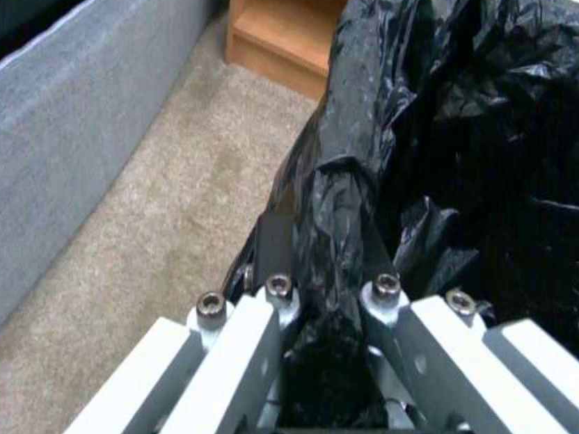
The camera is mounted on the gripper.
closer to viewer point (544,76) vs point (288,365):
point (288,365)
farther of the bag at (474,131) and point (255,396):
the bag at (474,131)
farther from lens, point (506,114) or point (234,339):
point (506,114)
